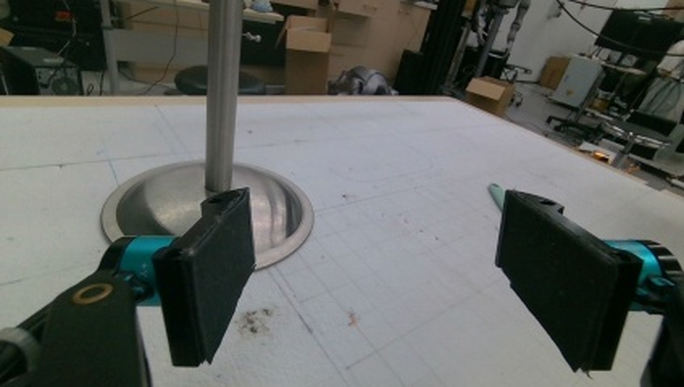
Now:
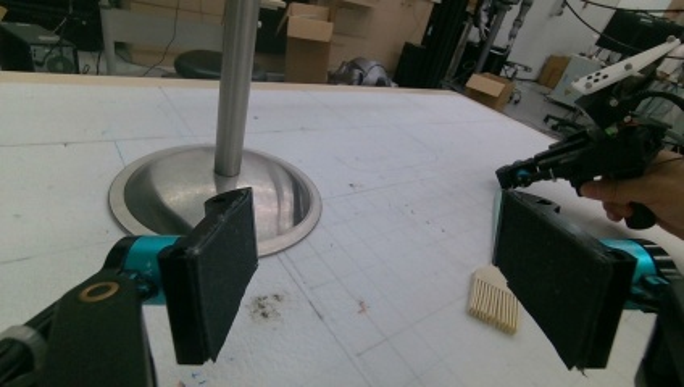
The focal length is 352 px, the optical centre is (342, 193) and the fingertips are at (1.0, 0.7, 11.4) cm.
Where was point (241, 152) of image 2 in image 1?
[231, 165]
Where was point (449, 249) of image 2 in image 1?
[442, 257]
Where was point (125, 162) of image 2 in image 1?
[118, 181]
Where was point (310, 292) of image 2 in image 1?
[300, 305]
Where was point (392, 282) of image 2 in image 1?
[384, 293]
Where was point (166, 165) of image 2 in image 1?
[160, 182]
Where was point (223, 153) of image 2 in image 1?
[213, 168]
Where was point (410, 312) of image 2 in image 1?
[401, 322]
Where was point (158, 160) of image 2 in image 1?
[152, 178]
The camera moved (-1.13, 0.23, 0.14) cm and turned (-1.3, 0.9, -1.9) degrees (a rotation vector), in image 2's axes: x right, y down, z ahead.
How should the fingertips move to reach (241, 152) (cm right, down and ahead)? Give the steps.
In image 1: (231, 165)
Lens distortion: small
With the camera's turn undone = (231, 165) rotated by (1.3, -0.9, 1.9) degrees = (226, 153)
Parallax in x = 226 - 241 = -15 px
Pixels from centre = 226 - 342 = -116 px
Depth = (focal length * move right - pixels from centre * move ahead) / parallax = (352 * (-1.13) - (-116) * 0.14) / (-15) = (-397.76 - (-16.24)) / (-15) = -381.52 / (-15) = 25.4 cm
Right of the camera = (x - centre x) * depth / focal length = (241 - 342) * 25.4 / 352 = -7.3 cm
Down from the camera = (y - centre y) * depth / focal length = (152 - 193) * 25.4 / 352 = -3.0 cm
Offset = (right, down, depth) - fingertips = (-7.3, -3.0, 25.4) - (1.0, 0.7, 11.4) = (-8.3, -3.7, 14.0) cm
Between the fingers? no
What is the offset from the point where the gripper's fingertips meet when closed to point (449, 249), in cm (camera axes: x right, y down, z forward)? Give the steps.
In image 1: (442, 257)
Lens distortion: small
With the camera's turn undone = (442, 257) rotated by (1.3, -0.9, 1.9) degrees = (434, 252)
Parallax in x = 434 - 449 = -15 px
Pixels from centre = 434 - 342 = 92 px
Depth = (focal length * move right - pixels from centre * move ahead) / parallax = (352 * (-1.13) - 92 * 0.14) / (-15) = (-397.76 - 12.88) / (-15) = -410.64 / (-15) = 27.4 cm
Right of the camera = (x - centre x) * depth / focal length = (449 - 342) * 27.4 / 352 = 8.3 cm
Down from the camera = (y - centre y) * depth / focal length = (249 - 193) * 27.4 / 352 = 4.4 cm
Offset = (right, down, depth) - fingertips = (8.3, 4.4, 27.4) - (1.0, 0.7, 11.4) = (7.3, 3.7, 16.0) cm
Between the fingers? no
